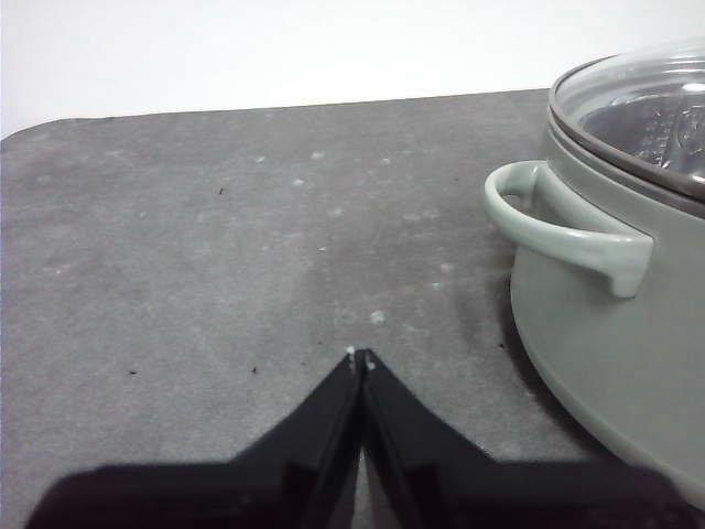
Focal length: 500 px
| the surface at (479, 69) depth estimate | 73 centimeters |
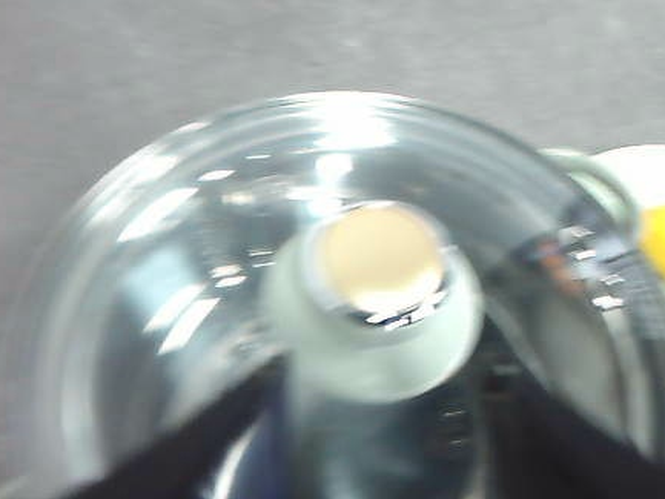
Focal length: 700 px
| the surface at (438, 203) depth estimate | 32 centimeters |
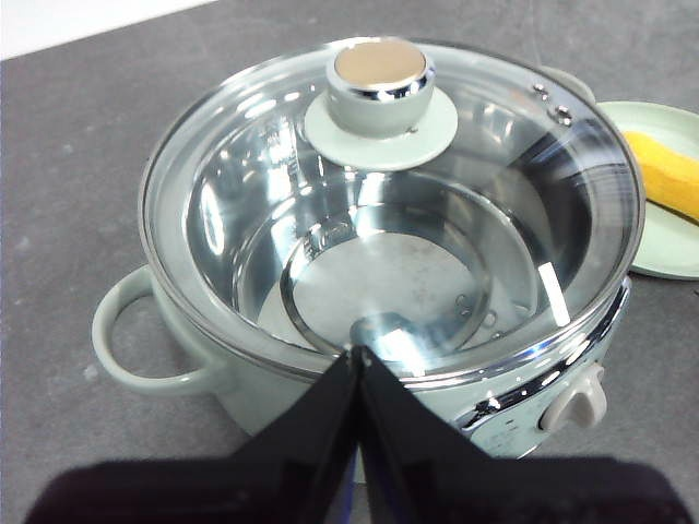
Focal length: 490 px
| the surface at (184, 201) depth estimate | 26 centimeters |
